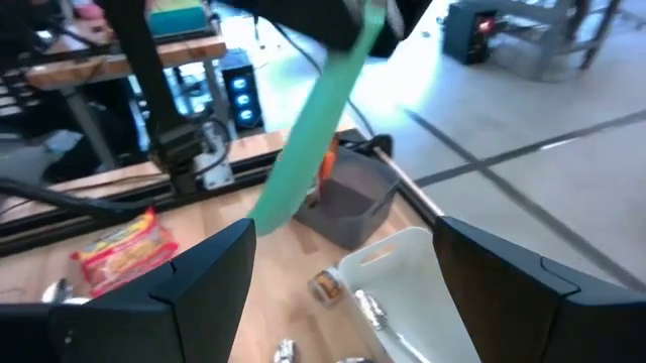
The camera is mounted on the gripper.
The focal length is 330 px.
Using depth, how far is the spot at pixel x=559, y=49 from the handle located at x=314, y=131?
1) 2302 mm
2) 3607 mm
2
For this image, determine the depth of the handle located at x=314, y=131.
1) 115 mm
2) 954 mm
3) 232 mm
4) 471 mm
1
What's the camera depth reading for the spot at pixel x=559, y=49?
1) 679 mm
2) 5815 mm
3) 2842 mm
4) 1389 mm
3
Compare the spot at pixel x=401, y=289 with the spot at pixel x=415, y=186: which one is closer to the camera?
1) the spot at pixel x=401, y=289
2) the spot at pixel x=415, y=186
1
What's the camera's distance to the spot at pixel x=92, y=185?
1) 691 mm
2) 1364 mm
1
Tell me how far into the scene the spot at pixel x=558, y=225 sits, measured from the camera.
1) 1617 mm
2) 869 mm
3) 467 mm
1
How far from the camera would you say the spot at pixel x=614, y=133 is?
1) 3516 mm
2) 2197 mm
2
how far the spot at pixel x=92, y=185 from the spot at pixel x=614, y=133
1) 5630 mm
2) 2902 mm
2
